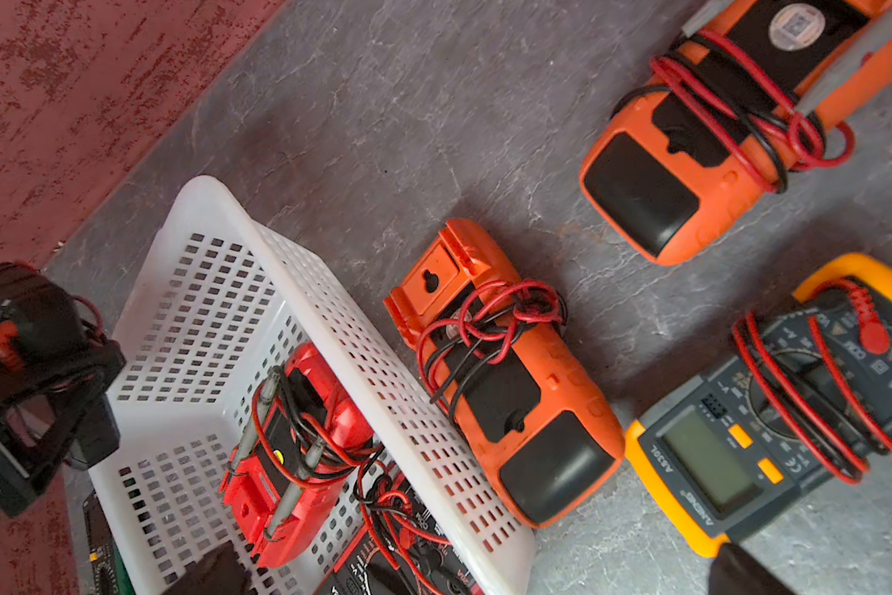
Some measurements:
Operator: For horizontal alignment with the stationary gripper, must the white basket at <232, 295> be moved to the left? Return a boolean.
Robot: False
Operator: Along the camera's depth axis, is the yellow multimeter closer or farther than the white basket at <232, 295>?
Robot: Closer
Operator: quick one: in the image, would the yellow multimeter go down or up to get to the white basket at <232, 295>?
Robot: Up
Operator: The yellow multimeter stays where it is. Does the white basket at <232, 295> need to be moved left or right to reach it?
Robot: Right
